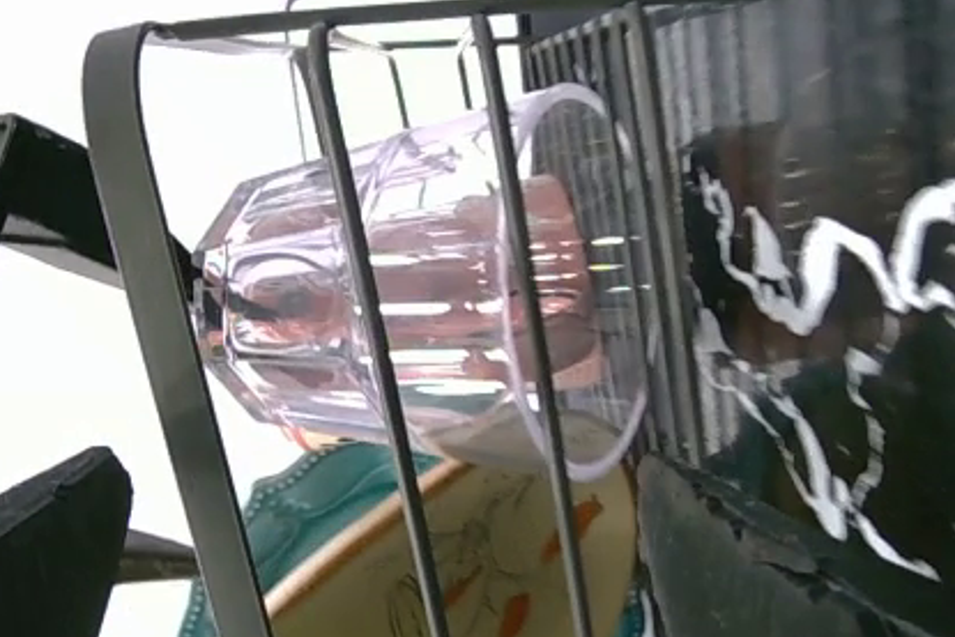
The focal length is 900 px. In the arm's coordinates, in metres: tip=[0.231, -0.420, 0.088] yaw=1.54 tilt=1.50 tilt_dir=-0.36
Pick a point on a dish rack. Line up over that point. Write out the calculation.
Dish rack: at (677, 47)
Spot straight below the gripper: (879, 392)
Offset right in the image ≈ -0.031 m
Offset up in the image ≈ -0.113 m, ignoring height (the point only appears above the landing spot because of the viewpoint)
Image right, in the arm's axes = (cos(yaw), sin(yaw)) = (cos(1.54), sin(1.54)) = (0.031, 1.000)
Image up, in the arm's axes = (-sin(yaw), cos(yaw)) = (-1.000, 0.031)
Move = offset right · image right + offset up · image up = -0.031 · (0.031, 1.000) + (-0.113) · (-1.000, 0.031) = (0.112, -0.035) m
New position = tip + move = (0.231, -0.420) + (0.112, -0.035) = (0.343, -0.455) m
Distance to move = √(0.112² + (-0.035)²) = 0.117 m
Lined up before moving (within 0.02 m)? 0.117 ≥ 0.02, so no
